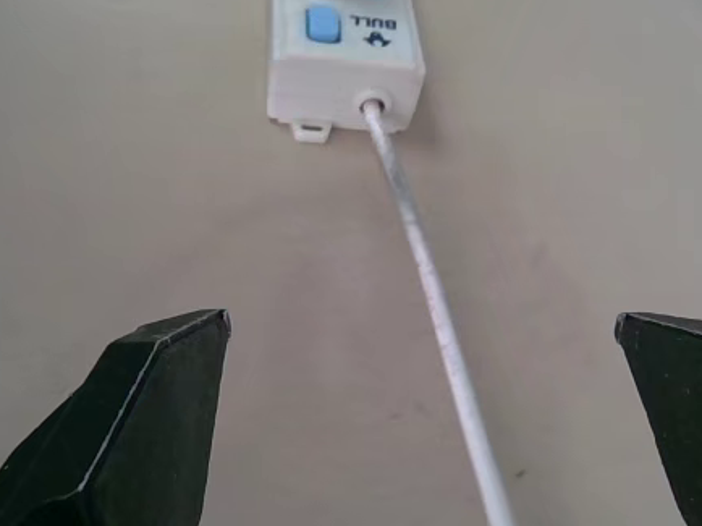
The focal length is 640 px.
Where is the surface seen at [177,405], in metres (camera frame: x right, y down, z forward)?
(-0.021, 0.017, 0.078)

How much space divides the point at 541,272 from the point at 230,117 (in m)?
0.133

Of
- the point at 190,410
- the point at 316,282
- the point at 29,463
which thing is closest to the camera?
the point at 29,463

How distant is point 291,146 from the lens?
0.820ft

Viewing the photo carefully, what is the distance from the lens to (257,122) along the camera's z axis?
0.833 ft

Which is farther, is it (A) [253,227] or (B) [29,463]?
(A) [253,227]

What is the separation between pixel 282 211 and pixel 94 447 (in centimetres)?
17.2

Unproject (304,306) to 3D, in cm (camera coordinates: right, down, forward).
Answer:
(-1.5, 1.4, 20.9)

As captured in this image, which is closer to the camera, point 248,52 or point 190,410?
point 190,410

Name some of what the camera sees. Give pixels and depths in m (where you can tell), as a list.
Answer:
- cord [440, 314]
- strip [343, 49]: 0.230 m

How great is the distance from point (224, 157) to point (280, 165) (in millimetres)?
21

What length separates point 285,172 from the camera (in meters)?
0.241

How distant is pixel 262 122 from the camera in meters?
0.254

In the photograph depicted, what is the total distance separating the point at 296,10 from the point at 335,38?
0.020m

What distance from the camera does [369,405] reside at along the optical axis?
0.192 metres

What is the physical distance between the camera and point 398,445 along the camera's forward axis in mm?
186

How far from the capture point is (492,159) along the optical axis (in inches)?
10.58

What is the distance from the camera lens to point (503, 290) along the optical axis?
0.229 m
